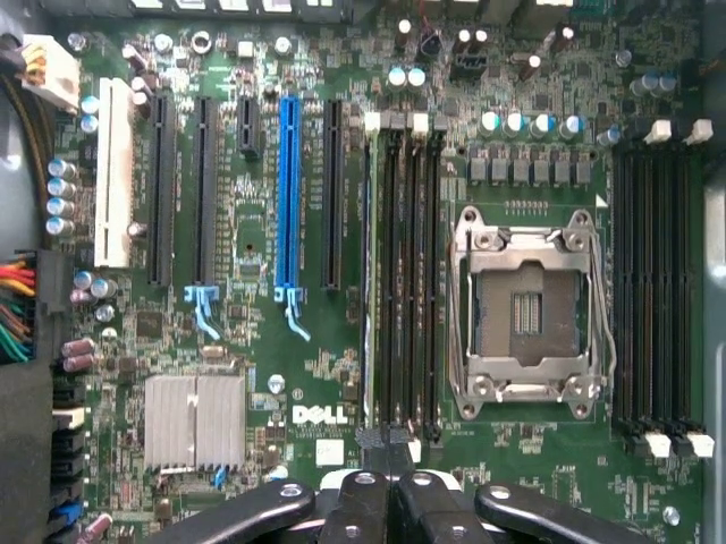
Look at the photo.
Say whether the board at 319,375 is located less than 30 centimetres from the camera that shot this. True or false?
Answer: true
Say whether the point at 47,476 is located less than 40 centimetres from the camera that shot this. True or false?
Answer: true
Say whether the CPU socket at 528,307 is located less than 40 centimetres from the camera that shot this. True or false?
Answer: true
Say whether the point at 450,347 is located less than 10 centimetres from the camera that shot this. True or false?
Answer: false
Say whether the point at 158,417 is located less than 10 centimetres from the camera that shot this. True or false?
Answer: false
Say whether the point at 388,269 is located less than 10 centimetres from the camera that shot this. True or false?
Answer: false
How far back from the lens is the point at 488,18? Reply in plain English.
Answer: The point at 488,18 lies at roughly 21.8 centimetres from the camera.
